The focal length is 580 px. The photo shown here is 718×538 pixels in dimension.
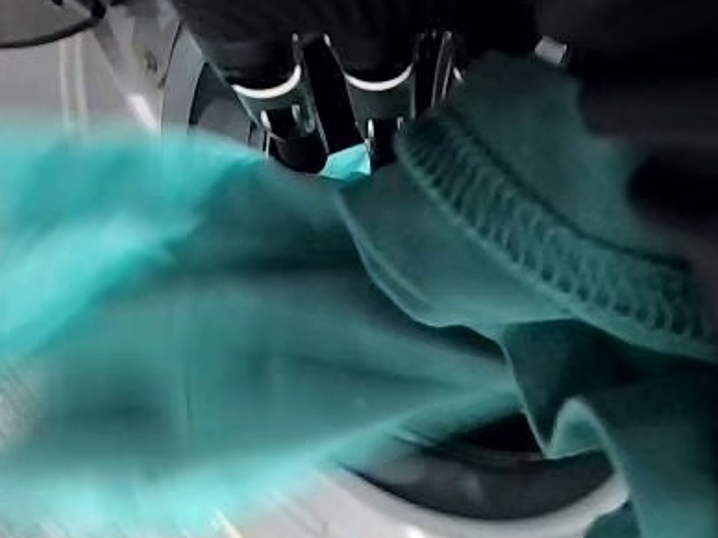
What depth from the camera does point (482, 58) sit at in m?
0.102

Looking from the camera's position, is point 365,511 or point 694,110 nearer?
point 694,110

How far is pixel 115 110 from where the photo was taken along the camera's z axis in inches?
14.45

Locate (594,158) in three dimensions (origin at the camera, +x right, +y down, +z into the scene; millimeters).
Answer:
(36, -17, 86)

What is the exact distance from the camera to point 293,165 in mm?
147

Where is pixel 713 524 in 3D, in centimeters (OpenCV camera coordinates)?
(5.9, 4.3, 8.7)

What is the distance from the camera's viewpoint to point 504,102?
96 mm

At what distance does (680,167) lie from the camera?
2.53 inches

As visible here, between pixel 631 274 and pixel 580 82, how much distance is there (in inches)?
1.26

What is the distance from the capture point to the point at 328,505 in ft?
1.353

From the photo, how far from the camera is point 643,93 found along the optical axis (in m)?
0.061

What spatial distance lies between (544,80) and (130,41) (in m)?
0.292

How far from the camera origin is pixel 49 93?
39.2cm

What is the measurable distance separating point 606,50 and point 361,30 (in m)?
0.037

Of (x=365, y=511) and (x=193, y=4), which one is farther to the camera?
(x=365, y=511)

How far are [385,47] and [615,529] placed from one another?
0.327 feet
